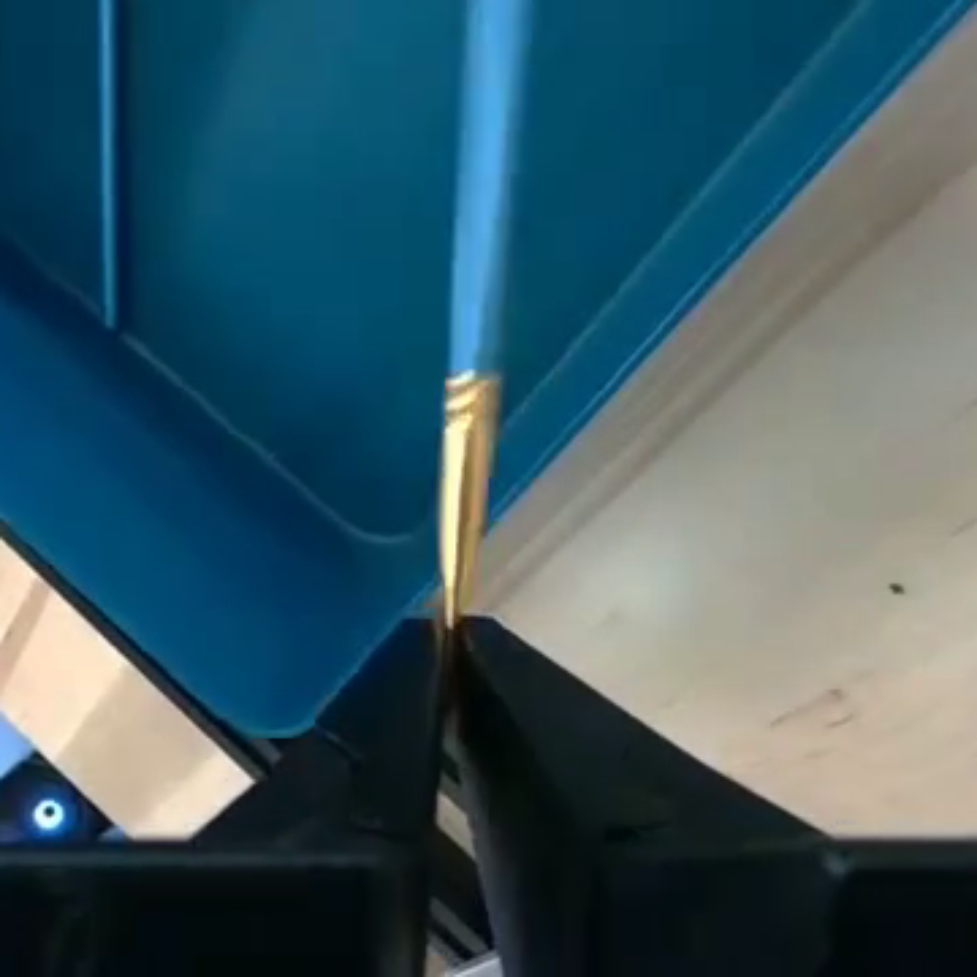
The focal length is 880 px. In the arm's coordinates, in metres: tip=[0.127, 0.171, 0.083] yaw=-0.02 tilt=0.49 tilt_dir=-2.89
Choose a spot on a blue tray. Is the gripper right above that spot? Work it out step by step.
Blue tray: pixel (82, 213)
Where the gripper would land: (625, 395)
Gap right in the image ≈ -0.141 m
Gap up in the image ≈ 0.029 m
Image right, in the arm's axes = (cos(yaw), sin(yaw)) = (cos(-0.02), sin(-0.02)) = (1.000, -0.020)
Image up, in the arm's axes = (-sin(yaw), cos(yaw)) = (0.020, 1.000)
Move = gap right × image right + gap up × image up = -0.141 × (1.000, -0.020) + 0.029 × (0.020, 1.000) = (-0.140, 0.032) m
New position = tip + move = (0.127, 0.171) + (-0.140, 0.032) = (-0.013, 0.203) m
Length of the move = √((-0.140)² + 0.032²) = 0.144 m
Lined up (within 0.02 m)? 0.144 ≥ 0.02, so no
